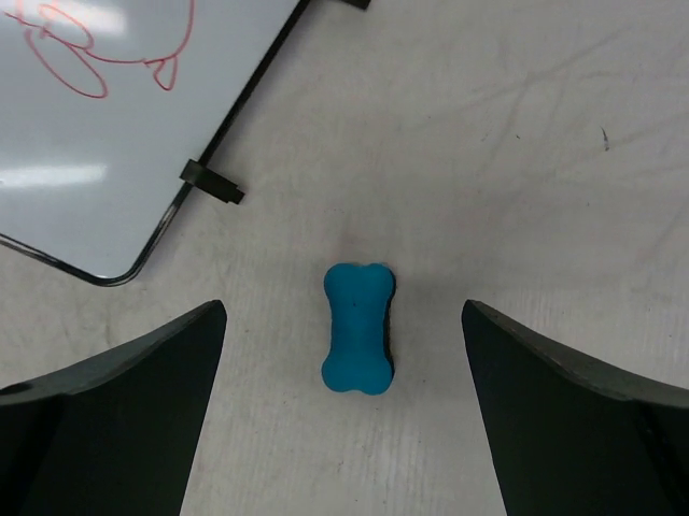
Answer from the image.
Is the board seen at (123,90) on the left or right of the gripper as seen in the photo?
left
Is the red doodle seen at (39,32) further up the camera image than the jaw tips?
yes
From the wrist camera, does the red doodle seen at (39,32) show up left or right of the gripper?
left
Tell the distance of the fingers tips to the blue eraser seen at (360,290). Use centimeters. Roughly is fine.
8 centimeters
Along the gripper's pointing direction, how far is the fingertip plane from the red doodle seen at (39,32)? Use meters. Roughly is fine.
0.15 meters
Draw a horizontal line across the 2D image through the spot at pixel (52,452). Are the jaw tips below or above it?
above
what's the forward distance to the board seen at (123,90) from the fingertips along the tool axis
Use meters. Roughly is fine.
0.14 meters
